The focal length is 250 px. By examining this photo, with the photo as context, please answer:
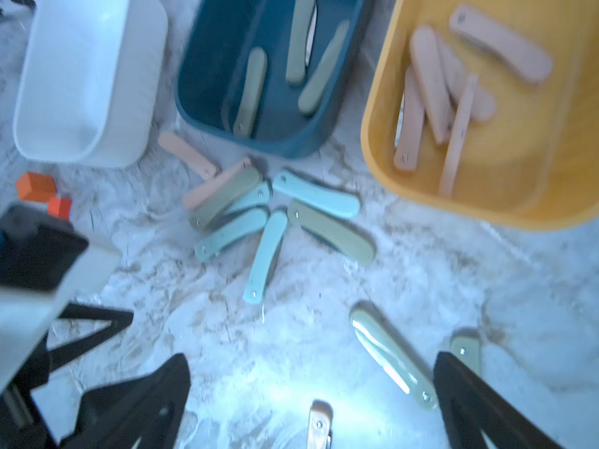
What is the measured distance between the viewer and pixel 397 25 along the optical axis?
0.19m

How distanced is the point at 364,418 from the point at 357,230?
0.16 meters

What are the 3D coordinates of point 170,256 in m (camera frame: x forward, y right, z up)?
(0.320, -0.157, -0.037)

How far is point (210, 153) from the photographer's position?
0.32 meters

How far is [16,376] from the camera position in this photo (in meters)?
0.15

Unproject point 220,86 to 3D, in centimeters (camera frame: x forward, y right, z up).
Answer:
(29.7, -9.1, 14.9)

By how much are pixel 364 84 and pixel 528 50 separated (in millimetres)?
138

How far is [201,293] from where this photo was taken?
301 millimetres

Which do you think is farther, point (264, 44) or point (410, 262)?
point (264, 44)

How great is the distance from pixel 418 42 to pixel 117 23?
43.1 cm

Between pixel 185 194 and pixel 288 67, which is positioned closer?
pixel 288 67

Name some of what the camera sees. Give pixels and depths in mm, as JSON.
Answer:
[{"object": "teal tub", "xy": [270, 109], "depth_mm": 290}, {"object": "yellow tub", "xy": [581, 135], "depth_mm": 176}, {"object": "white tub", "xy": [87, 77], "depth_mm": 390}]

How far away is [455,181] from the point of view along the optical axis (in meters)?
0.22

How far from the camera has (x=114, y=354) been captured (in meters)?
0.34

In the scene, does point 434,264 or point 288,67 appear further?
point 288,67

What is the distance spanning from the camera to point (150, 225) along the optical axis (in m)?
0.34

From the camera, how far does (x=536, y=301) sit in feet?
0.64

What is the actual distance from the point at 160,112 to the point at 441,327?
404 mm
